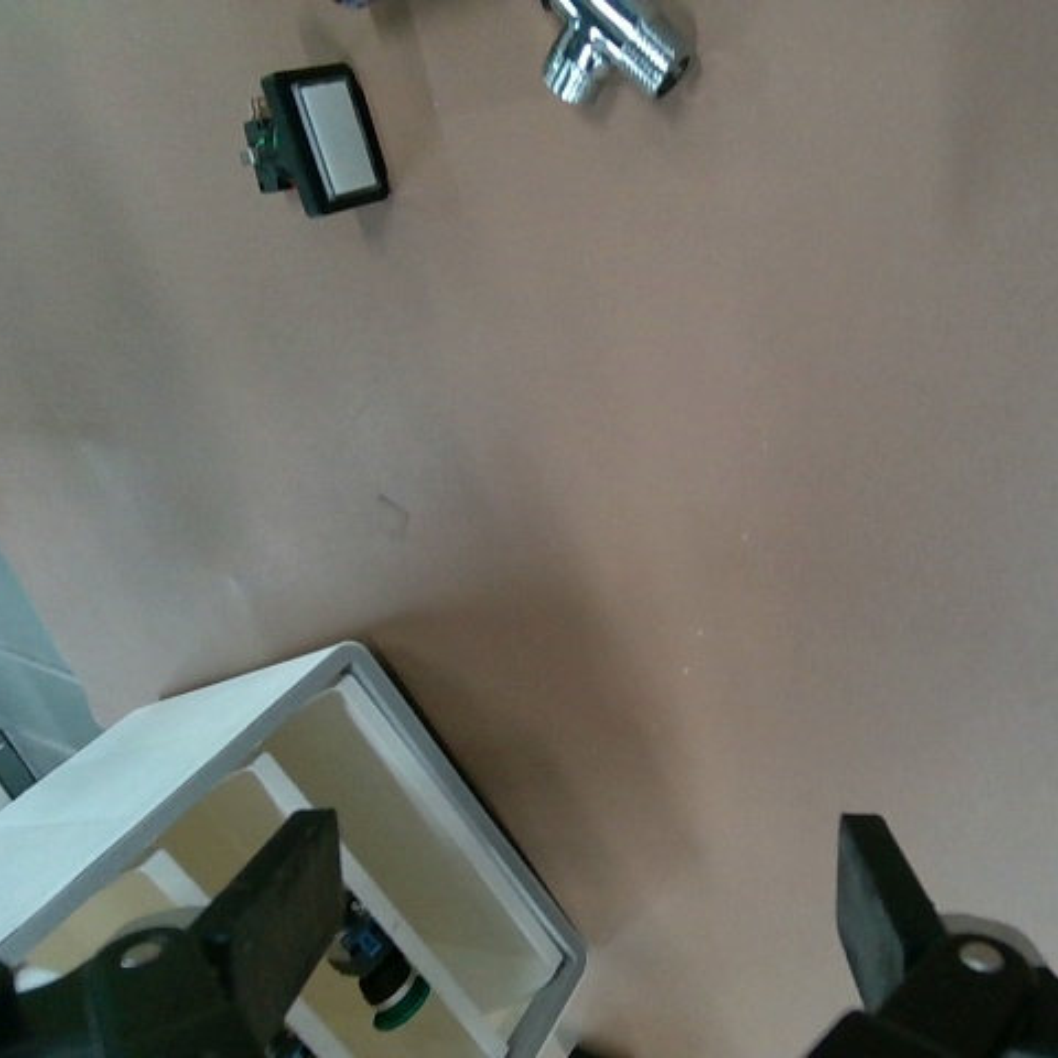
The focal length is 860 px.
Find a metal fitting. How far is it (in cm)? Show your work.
Location: (607, 34)
Opposite edges: (552, 51), (691, 51)
Apparent size = 691 - 552 = 139 px
Physical size ≈ 4.4 cm
Distance = focal length * physical size / apparent size = 860 * 4.4 / 139 = 27.2 cm
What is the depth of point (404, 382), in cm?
39.7
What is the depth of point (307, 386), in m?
0.43
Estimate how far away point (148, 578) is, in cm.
62.6
